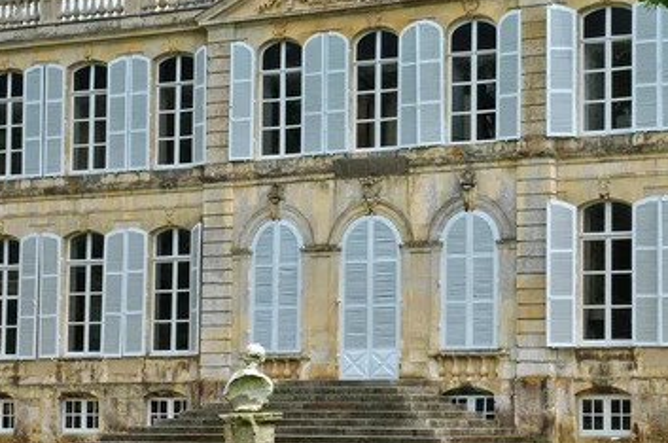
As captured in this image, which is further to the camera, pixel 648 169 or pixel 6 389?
pixel 6 389

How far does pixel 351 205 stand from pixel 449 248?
2.06 m

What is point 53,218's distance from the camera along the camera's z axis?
3305cm

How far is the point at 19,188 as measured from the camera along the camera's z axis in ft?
110

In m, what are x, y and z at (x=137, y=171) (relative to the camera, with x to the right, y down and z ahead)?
(-3.63, -0.93, 32.28)

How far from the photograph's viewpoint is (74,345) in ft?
107

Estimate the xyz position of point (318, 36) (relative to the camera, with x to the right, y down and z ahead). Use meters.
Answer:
(-0.26, -3.22, 30.30)

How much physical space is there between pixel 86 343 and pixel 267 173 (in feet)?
16.4

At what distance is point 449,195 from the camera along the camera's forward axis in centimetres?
2877

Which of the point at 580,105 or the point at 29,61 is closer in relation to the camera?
the point at 580,105

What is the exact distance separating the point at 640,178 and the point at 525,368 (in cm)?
354

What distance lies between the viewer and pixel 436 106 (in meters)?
29.0

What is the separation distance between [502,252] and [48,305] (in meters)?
9.39

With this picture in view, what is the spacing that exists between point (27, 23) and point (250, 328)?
315 inches

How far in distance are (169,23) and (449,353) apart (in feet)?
27.9

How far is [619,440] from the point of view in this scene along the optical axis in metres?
26.9

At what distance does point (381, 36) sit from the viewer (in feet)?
98.1

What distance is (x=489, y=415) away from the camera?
2801cm

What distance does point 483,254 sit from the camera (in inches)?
1117

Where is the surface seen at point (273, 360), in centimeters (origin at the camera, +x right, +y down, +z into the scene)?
(-105, 241, 3008)

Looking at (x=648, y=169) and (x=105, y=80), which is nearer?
(x=648, y=169)
